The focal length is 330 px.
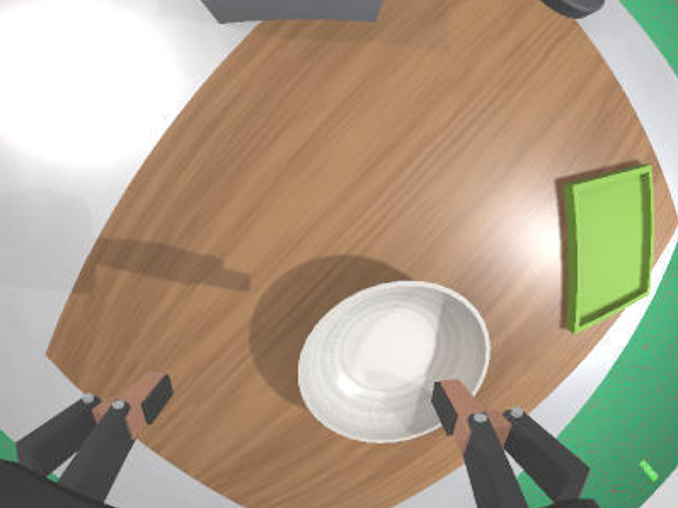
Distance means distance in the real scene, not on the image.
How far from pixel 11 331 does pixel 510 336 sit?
0.481 meters

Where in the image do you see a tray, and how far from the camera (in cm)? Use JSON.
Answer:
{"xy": [609, 244], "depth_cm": 20.9}

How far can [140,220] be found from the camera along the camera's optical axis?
196mm

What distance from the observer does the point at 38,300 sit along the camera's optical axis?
0.209 meters

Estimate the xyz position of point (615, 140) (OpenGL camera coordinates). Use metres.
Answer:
(0.229, 0.090, -0.191)

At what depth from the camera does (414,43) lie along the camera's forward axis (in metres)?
0.174

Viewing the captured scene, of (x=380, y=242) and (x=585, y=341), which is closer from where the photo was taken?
(x=380, y=242)

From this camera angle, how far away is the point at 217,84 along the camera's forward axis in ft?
0.579

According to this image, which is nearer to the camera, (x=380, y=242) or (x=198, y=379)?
(x=380, y=242)

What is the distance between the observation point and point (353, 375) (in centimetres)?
22.5

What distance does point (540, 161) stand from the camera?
0.195 metres

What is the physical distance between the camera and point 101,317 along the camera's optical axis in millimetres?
213

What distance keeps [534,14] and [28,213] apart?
1.430 ft

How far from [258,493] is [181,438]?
0.100 meters

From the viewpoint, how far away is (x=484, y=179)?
0.198 m

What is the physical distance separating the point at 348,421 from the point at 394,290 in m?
0.101

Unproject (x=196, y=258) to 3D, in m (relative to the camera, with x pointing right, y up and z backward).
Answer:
(-0.094, -0.003, -0.204)

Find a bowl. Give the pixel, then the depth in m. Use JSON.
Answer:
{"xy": [390, 360], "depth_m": 0.223}
